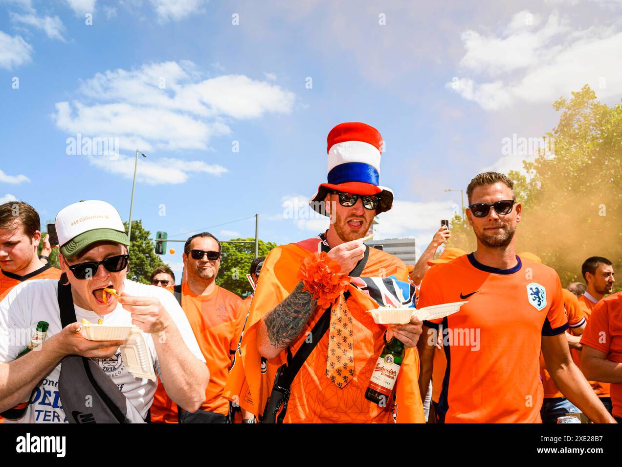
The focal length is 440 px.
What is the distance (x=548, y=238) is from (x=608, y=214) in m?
3.56

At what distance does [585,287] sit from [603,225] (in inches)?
526

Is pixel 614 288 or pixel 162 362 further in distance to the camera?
pixel 614 288

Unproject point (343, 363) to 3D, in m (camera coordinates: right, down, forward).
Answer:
(0.21, 0.84, 2.83)

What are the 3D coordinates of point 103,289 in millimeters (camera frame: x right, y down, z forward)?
(-1237, 331, 2627)

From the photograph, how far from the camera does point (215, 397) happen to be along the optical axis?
16.9 feet

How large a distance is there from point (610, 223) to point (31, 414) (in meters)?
25.8

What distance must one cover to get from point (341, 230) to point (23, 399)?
216 centimetres

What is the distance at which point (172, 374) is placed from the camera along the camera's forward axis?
2.60m

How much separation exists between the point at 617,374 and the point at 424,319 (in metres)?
2.38

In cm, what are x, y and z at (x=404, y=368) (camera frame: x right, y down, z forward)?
(62, 90, 293)

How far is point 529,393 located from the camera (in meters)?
3.22

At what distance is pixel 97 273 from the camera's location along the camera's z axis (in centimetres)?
261

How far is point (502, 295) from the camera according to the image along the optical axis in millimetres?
3450

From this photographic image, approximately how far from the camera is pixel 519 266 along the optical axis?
3.64 m

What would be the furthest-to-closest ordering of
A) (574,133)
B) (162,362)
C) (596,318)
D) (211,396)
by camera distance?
(574,133), (211,396), (596,318), (162,362)

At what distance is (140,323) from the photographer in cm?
246

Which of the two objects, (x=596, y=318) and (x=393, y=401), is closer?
(x=393, y=401)

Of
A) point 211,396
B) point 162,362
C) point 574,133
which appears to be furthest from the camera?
point 574,133

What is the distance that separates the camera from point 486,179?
12.4 feet

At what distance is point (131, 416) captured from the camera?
2475 mm

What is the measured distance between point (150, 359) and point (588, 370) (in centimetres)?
403

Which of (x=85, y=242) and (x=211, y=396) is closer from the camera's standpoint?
(x=85, y=242)
